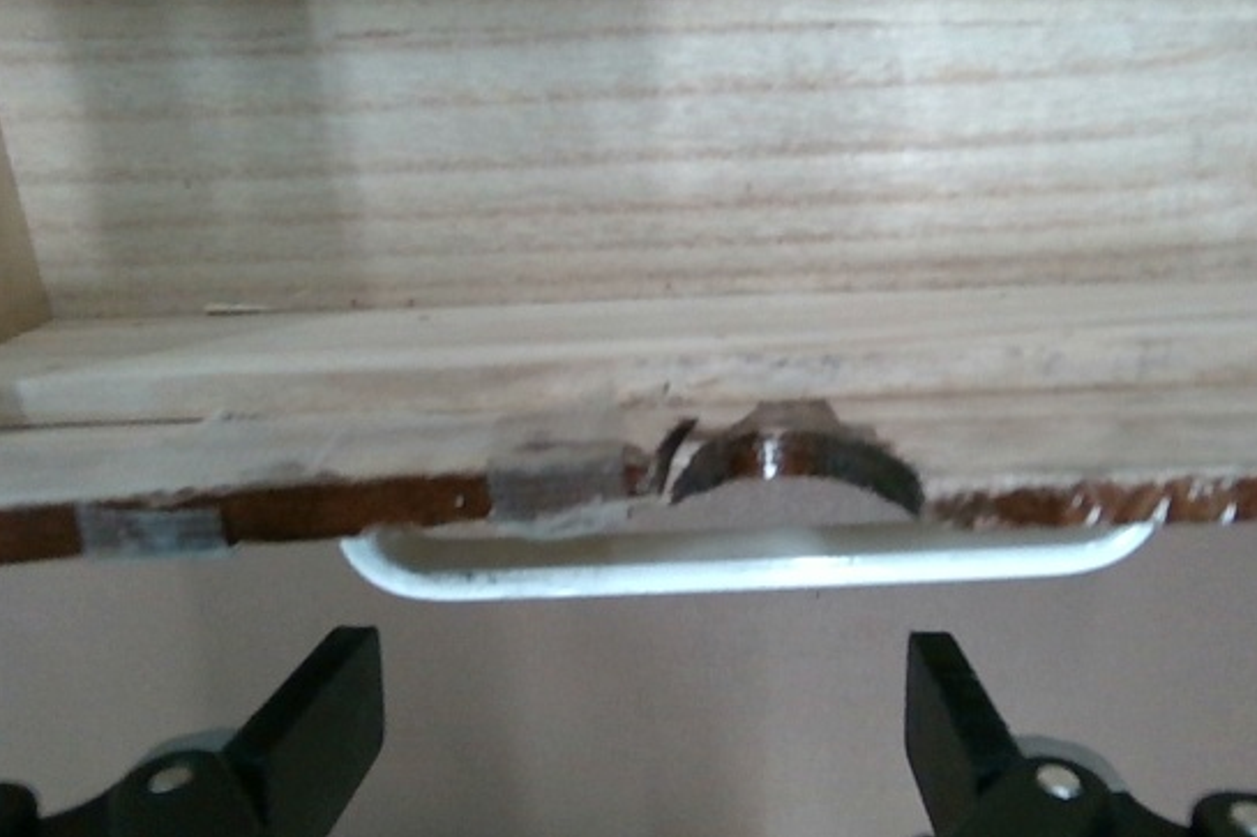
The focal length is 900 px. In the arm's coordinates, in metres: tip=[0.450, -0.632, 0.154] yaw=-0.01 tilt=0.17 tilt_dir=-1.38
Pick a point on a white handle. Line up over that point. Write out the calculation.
White handle: at (750, 566)
Spot straight below the gripper: (648, 564)
Error right in the image: about 0.021 m
Error up in the image: about 0.015 m
Image right, in the arm's axes = (cos(yaw), sin(yaw)) = (cos(-0.01), sin(-0.01)) = (1.000, -0.010)
Image up, in the arm's axes = (-sin(yaw), cos(yaw)) = (0.010, 1.000)
Move = error right * image right + error up * image up = 0.021 * (1.000, -0.010) + 0.015 * (0.010, 1.000) = (0.021, 0.015) m
Target = tip + move = (0.450, -0.632) + (0.021, 0.015) = (0.471, -0.617) m
Length of the move = sqrt(0.021^2 + 0.015^2) = 0.026 m
Lined up before moving (within 0.02 m)? 0.026 >= 0.02, so no
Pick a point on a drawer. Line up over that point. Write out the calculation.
Drawer: at (759, 61)
Spot straight below the gripper: (648, 564)
Error right in the image: about 0.025 m
Error up in the image: about 0.112 m
Image right, in the arm's axes = (cos(yaw), sin(yaw)) = (cos(-0.01), sin(-0.01)) = (1.000, -0.010)
Image up, in the arm's axes = (-sin(yaw), cos(yaw)) = (0.010, 1.000)
Move = error right * image right + error up * image up = 0.025 * (1.000, -0.010) + 0.112 * (0.010, 1.000) = (0.026, 0.112) m
Target = tip + move = (0.450, -0.632) + (0.026, 0.112) = (0.476, -0.520) m
Length of the move = sqrt(0.026^2 + 0.112^2) = 0.115 m
Lined up before moving (within 0.02 m)? 0.115 >= 0.02, so no
